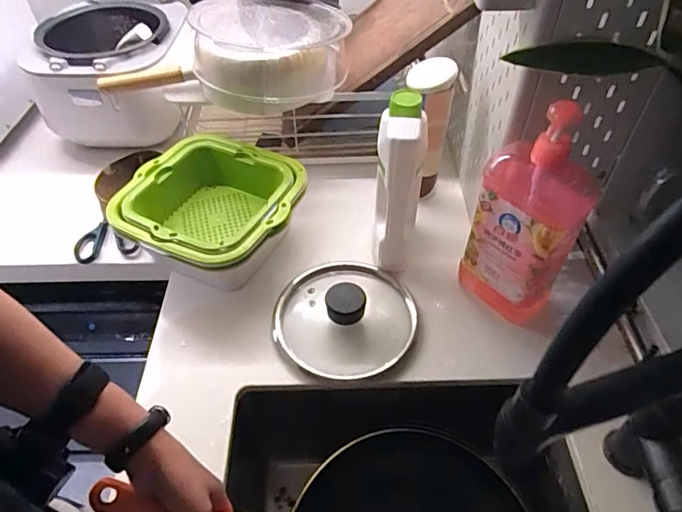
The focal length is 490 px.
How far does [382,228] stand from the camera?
0.677 meters

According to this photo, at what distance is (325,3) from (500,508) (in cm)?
77.6

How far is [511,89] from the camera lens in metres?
0.594

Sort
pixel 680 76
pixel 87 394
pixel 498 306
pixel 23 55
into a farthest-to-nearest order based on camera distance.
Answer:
pixel 23 55 → pixel 498 306 → pixel 680 76 → pixel 87 394

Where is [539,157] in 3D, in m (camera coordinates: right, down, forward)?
(0.212, -0.105, 0.525)

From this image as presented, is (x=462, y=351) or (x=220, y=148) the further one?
(x=220, y=148)

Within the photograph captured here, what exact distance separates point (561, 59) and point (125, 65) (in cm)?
65.6

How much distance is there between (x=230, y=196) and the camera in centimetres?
77.7

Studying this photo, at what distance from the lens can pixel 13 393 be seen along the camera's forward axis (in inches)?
15.39

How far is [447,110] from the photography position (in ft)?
2.292

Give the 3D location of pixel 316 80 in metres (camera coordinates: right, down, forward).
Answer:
(-0.036, -0.260, 0.732)

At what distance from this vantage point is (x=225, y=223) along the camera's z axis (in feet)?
2.419

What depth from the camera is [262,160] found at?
0.746 meters

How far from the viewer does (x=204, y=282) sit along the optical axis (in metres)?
0.713

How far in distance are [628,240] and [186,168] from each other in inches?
25.80

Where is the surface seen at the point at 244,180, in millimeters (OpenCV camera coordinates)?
(-152, -119, 771)

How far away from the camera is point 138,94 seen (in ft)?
2.611

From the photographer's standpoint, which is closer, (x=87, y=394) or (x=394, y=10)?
(x=87, y=394)

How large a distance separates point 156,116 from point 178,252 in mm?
331

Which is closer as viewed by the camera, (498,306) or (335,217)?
(498,306)

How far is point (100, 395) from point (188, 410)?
17.8 cm

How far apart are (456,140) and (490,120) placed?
188 mm

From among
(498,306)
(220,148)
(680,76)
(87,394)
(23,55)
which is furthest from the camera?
(23,55)
